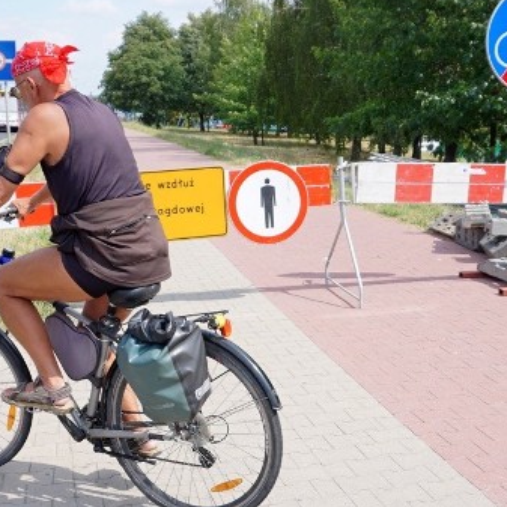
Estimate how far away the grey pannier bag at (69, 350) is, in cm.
370.9
